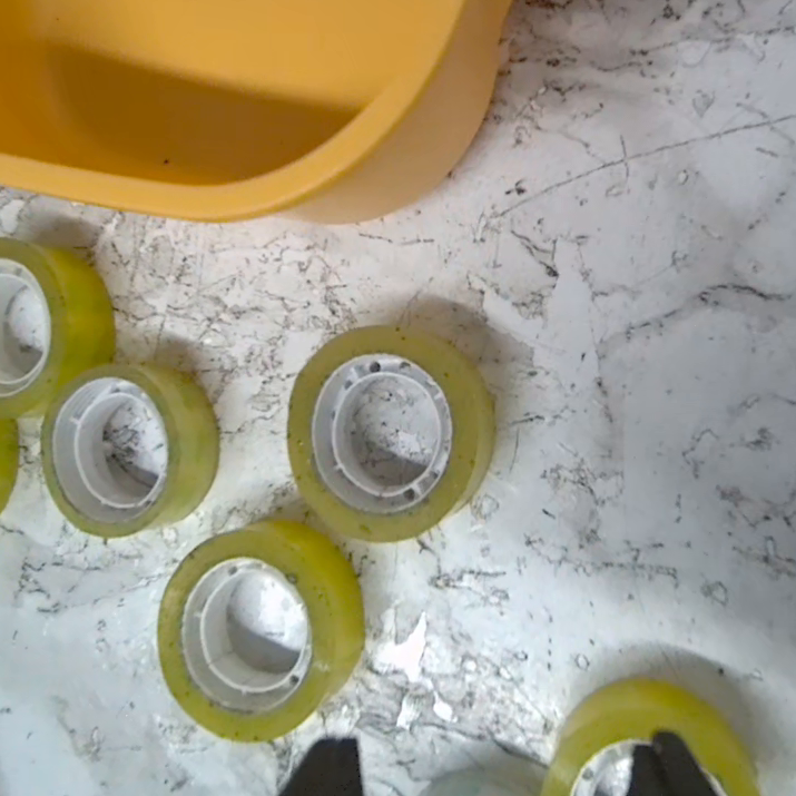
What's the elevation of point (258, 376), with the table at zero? 0.0 cm
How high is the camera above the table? 18.6 cm
